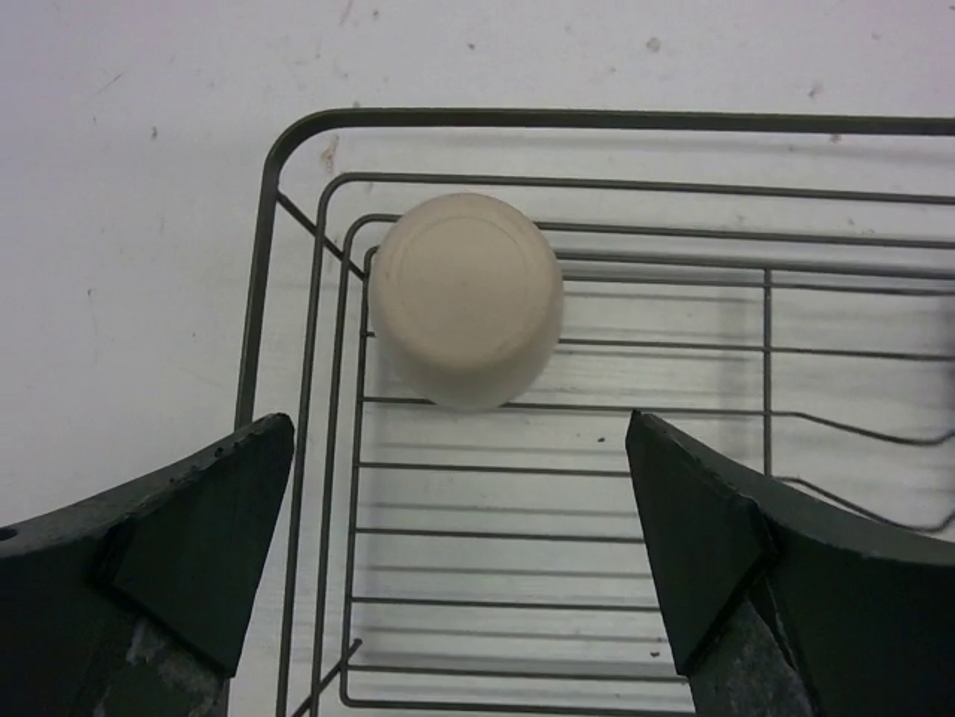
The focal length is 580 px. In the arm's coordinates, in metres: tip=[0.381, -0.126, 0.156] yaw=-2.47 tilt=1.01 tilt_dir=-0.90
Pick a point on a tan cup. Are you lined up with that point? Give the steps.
Tan cup: pixel (466, 299)
Where the gripper would land if it went straight down: (466, 459)
Gap right in the image ~ 0.003 m
Gap up in the image ~ 0.045 m
Image right, in the arm's axes = (cos(yaw), sin(yaw)) = (cos(-2.47), sin(-2.47)) = (-0.783, -0.622)
Image up, in the arm's axes = (-sin(yaw), cos(yaw)) = (0.622, -0.783)
Move = gap right * image right + gap up * image up = 0.003 * (-0.783, -0.622) + 0.045 * (0.622, -0.783) = (0.026, -0.037) m
Target = tip + move = (0.381, -0.126) + (0.026, -0.037) = (0.407, -0.163) m
Length of the move = sqrt(0.026**2 + (-0.037)**2) = 0.045 m
Lined up (within 0.02 m)? 0.045 >= 0.02, so no
